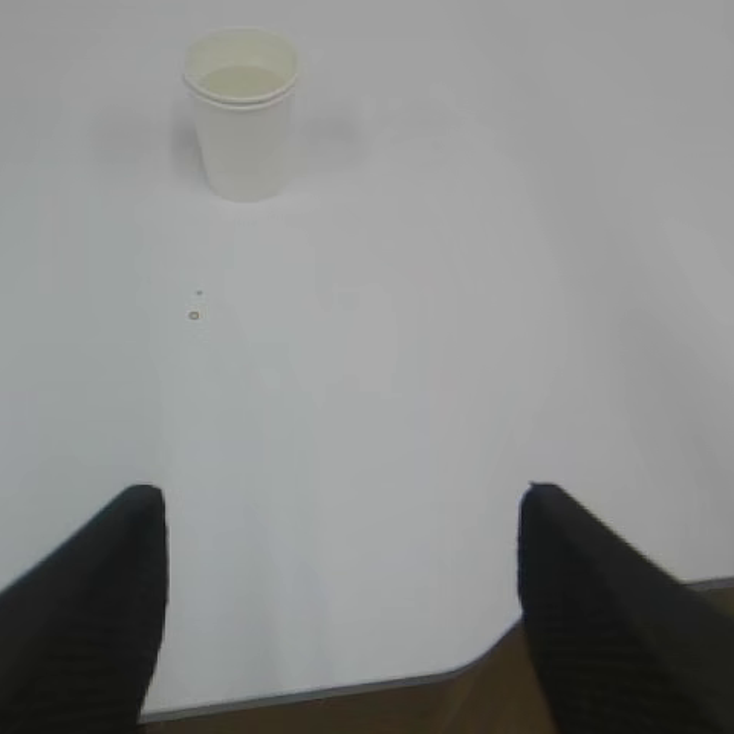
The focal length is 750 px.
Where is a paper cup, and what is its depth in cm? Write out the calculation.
Location: (242, 69)
Endpoints: (194, 115), (289, 115)
Size in the image = 289 − 194 = 95 px
Physical size ≈ 5.6 cm
Distance = focal length × physical size / size in the image = 750 × 5.6 / 95 = 44.2 cm
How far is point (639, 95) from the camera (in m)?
0.593
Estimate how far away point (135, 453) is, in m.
0.387
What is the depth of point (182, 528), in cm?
36.5
